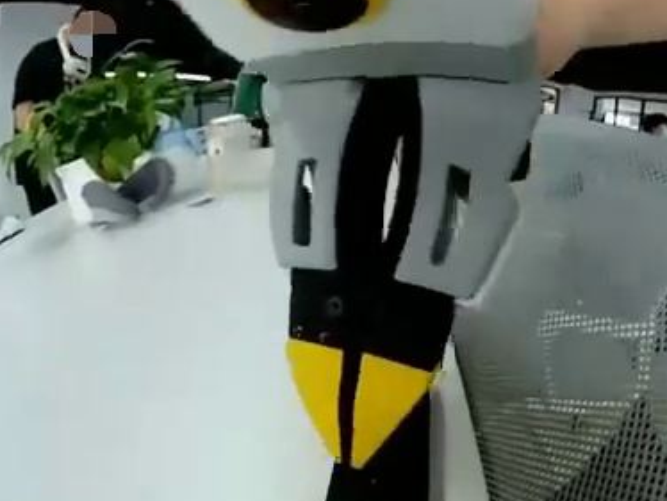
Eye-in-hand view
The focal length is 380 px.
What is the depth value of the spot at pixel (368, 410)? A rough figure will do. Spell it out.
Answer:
one hundred eight millimetres
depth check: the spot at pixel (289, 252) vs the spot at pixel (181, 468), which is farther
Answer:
the spot at pixel (181, 468)
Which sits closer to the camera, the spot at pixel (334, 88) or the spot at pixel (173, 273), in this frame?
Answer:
the spot at pixel (334, 88)
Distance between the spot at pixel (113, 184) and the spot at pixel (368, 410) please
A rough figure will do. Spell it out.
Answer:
six hundred sixty-four millimetres
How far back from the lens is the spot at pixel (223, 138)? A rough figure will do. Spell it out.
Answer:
six hundred fourteen millimetres
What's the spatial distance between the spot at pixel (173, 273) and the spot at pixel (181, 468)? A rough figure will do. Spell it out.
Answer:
two hundred thirty-six millimetres
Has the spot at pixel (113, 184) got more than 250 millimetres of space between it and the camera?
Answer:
yes
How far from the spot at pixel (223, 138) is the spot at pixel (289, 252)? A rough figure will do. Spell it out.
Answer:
five hundred sixty-four millimetres
